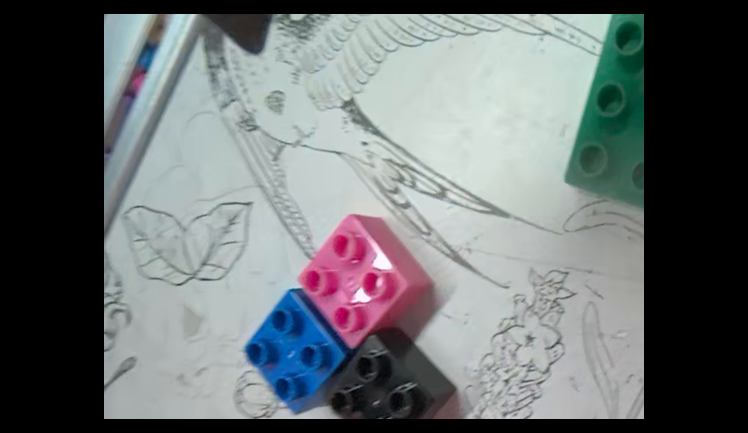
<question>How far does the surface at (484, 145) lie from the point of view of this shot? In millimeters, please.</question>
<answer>Estimated at 200 millimeters.</answer>
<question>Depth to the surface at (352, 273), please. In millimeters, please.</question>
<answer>Close to 200 millimeters.</answer>
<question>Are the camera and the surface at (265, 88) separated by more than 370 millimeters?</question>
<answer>Nope.</answer>
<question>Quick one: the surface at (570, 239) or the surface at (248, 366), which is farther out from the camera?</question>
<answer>Farther: the surface at (248, 366)</answer>
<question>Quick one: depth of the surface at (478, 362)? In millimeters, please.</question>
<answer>Close to 196 millimeters.</answer>
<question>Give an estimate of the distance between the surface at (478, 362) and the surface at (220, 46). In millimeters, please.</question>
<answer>About 156 millimeters apart.</answer>
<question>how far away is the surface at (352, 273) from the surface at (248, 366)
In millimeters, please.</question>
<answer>Approximately 78 millimeters.</answer>
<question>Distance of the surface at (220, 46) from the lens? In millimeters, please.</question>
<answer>Roughly 259 millimeters from the viewpoint.</answer>
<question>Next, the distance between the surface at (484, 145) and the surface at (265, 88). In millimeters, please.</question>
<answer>About 93 millimeters, straight-line.</answer>
